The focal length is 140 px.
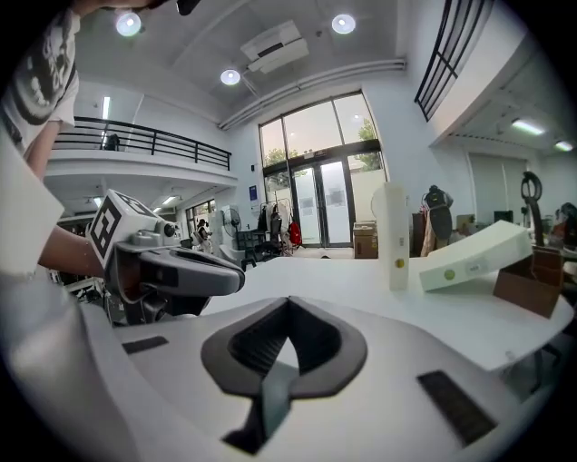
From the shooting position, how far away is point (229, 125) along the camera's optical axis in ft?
12.787

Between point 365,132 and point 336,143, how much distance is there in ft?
2.719

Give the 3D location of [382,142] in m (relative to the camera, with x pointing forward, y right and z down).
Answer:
(2.465, 2.192, -2.035)

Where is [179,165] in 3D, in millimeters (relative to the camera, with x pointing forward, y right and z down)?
(2609, -2686, -1595)

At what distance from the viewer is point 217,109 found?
355.4cm

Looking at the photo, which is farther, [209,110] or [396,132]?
[209,110]

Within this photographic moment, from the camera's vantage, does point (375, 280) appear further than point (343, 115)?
No

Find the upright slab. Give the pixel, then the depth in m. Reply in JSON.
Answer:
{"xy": [393, 238], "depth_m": 0.324}

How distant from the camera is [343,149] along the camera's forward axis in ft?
10.054

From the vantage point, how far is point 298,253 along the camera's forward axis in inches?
135.63

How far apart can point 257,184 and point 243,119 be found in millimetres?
2437

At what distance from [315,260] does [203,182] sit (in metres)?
4.190

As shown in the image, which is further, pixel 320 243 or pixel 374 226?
pixel 320 243

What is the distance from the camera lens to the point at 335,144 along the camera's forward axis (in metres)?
3.163

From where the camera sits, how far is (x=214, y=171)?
11.752 feet

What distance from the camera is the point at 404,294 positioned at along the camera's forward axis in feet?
0.981

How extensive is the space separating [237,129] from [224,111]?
0.976m

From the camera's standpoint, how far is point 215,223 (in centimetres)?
445.1
